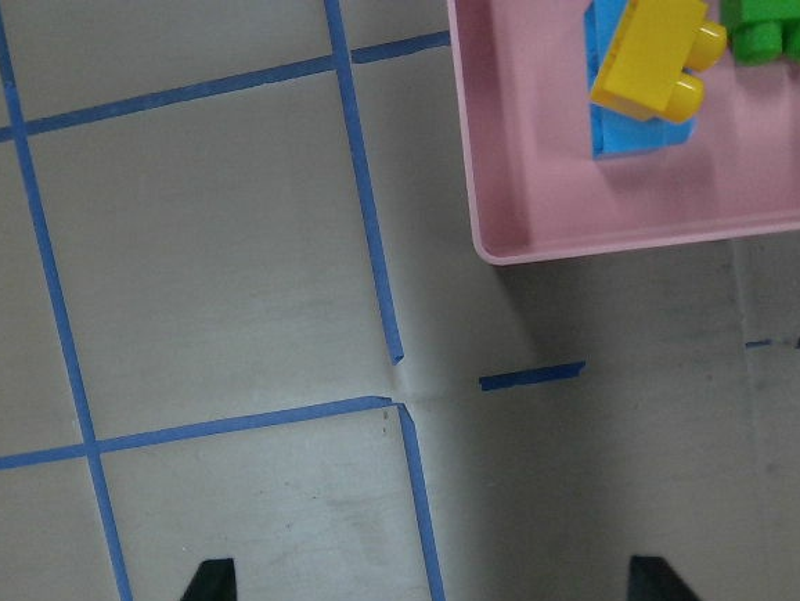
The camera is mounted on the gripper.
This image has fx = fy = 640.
1. If the end effector should aim straight at the blue block at (620, 135), what in-plane move is needed? No need to be exact.
Right: 134 millimeters, up: 156 millimeters.
2. Which of the yellow block at (663, 38) and the green block at (767, 28) is closer to the fingertips of the robot arm?
The yellow block.
3. How far must the end effector move forward until its tips are level with the blue block at (620, 135)? No need to be exact.
255 millimeters.
